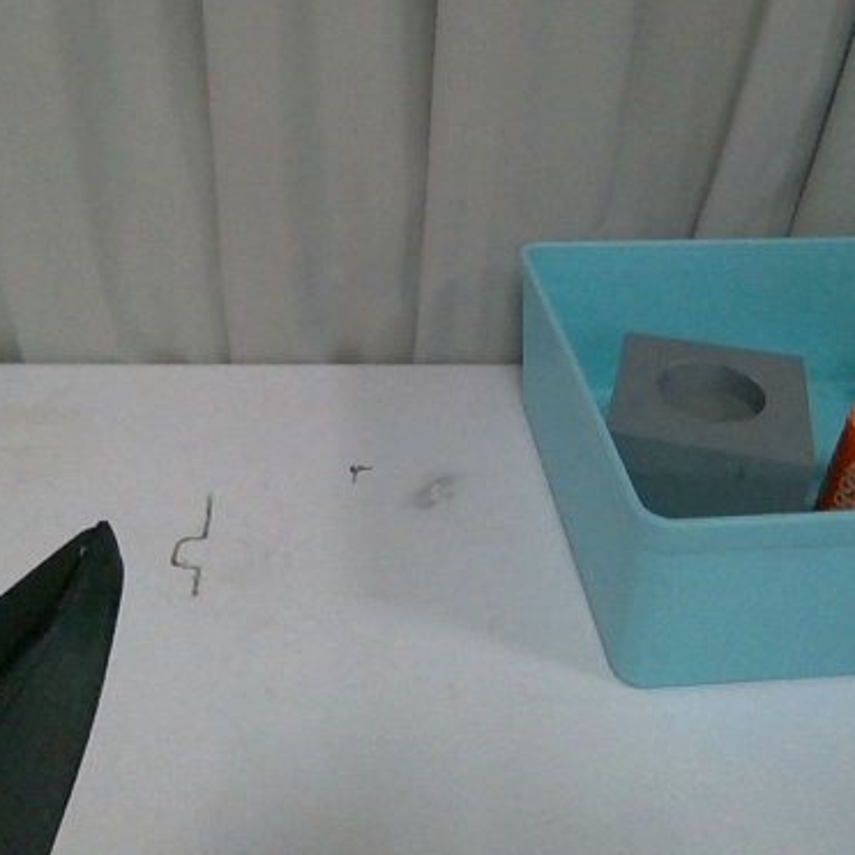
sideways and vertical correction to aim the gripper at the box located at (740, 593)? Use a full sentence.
Before approaching the box located at (740, 593), the arm must first move 5.0 in to the right and 7.6 in down.

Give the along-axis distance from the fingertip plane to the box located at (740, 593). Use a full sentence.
The forward offset of the box located at (740, 593) from the gripper's fingertips along the approach axis is 7.2 in.

